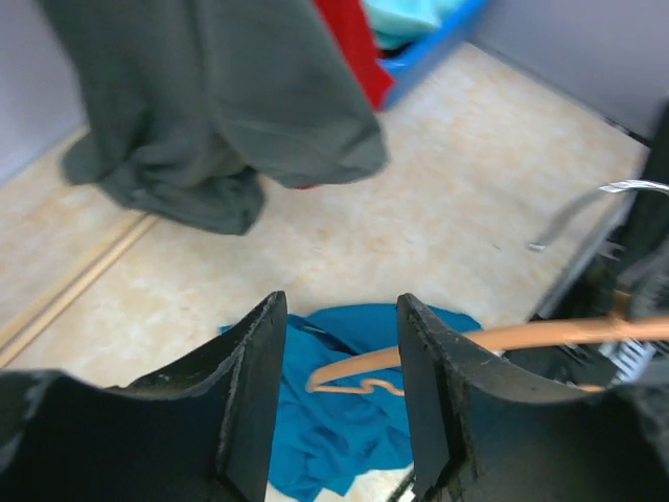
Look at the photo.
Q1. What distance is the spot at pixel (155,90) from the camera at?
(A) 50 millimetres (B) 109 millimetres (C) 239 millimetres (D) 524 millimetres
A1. D

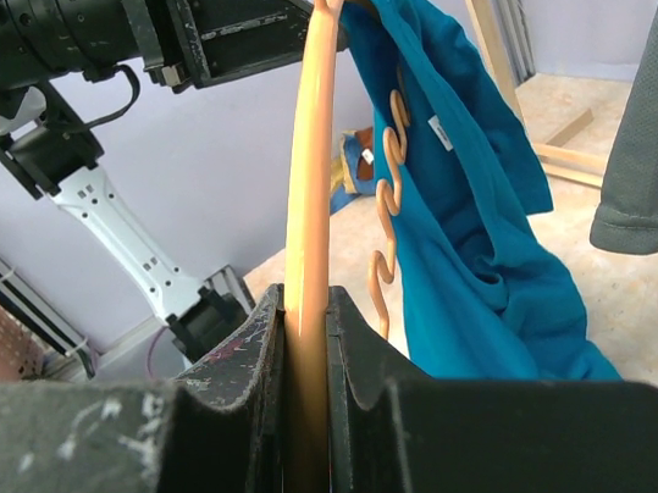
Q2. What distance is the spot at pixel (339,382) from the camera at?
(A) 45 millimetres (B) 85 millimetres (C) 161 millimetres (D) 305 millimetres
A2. B

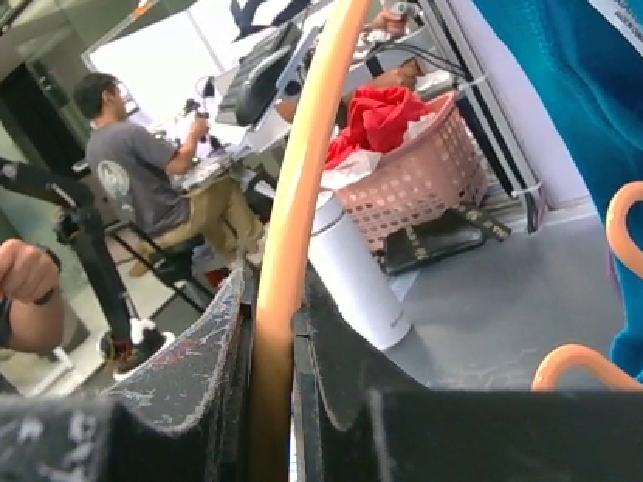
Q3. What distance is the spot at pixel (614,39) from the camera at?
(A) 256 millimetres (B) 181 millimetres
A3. B

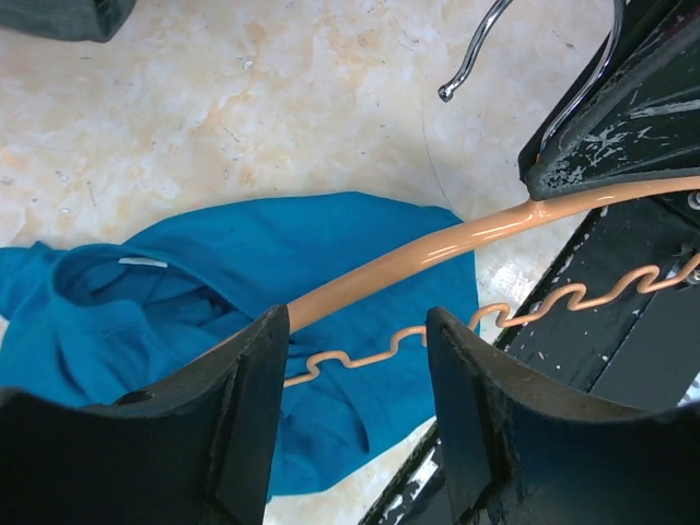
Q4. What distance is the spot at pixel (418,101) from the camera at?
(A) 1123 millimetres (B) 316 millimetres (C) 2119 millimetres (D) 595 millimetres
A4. B

